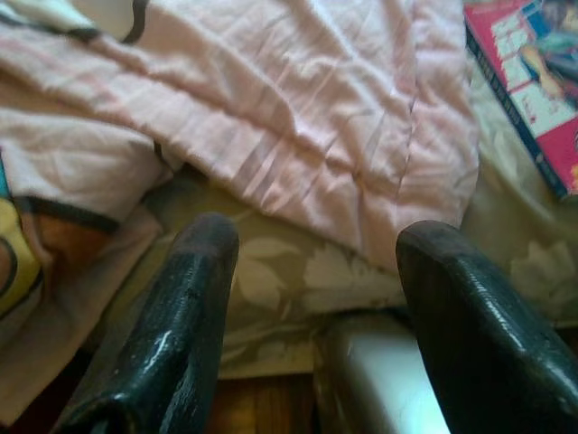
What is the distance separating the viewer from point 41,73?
220mm

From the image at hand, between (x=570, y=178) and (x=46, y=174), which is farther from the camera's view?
(x=570, y=178)

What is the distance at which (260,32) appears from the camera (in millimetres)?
281

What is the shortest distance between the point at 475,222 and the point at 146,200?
0.23 meters

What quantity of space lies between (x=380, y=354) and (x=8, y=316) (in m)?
0.22

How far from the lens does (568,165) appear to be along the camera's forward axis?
25.1cm

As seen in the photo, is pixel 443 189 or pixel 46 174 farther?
pixel 443 189

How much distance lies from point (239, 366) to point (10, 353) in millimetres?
216

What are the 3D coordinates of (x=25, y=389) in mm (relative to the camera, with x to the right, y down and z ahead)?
(-177, 117, 243)

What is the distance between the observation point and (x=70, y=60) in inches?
9.08

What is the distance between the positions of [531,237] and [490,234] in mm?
31

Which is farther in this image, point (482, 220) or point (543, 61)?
point (543, 61)

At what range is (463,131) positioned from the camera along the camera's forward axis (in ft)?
0.83

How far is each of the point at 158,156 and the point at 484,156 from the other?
22.6 cm

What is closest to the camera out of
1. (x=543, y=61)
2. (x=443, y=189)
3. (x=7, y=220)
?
(x=7, y=220)

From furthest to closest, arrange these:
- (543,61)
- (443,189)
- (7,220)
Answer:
(543,61) > (443,189) > (7,220)

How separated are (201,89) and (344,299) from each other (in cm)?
18.1

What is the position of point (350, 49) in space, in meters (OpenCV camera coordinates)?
(0.048, -0.130, 0.283)

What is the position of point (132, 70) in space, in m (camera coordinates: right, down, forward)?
(-0.105, -0.097, 0.242)

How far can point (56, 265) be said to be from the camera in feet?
0.68

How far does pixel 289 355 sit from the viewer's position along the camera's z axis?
15.60 inches

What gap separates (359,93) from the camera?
265 mm

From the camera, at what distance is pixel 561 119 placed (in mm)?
272
